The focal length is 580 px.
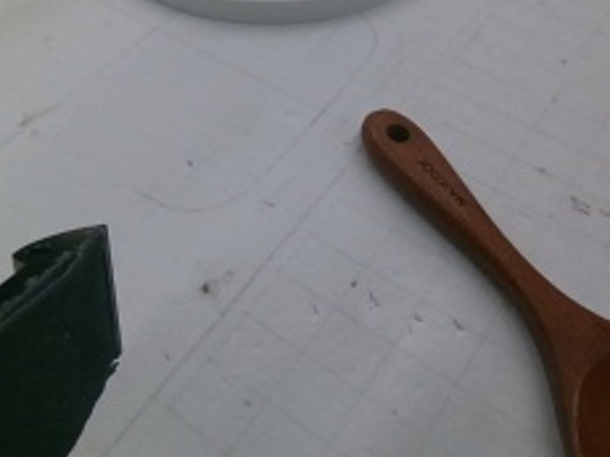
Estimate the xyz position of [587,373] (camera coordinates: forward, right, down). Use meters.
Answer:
(0.169, 0.085, 0.044)

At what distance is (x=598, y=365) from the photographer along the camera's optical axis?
17.0 centimetres

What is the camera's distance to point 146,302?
0.657ft

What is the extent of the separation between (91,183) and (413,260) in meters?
0.13

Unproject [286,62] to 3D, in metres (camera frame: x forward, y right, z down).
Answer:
(0.266, -0.008, -0.077)

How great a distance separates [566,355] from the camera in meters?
0.17

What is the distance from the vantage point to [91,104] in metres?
0.25

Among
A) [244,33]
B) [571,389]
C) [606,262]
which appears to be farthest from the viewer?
[244,33]

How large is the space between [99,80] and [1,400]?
22.3 centimetres

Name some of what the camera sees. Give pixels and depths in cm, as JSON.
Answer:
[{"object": "spoon", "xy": [497, 262], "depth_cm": 19.5}]

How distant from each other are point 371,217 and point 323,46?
0.328 ft

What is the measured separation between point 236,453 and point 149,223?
9.1 centimetres

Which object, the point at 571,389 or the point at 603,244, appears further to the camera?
the point at 603,244

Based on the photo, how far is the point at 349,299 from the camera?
19.9cm

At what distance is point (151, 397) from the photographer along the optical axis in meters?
0.18

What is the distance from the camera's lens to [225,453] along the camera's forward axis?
172 millimetres

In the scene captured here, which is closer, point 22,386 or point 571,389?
point 22,386

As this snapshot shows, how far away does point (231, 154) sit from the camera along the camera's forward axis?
0.774ft
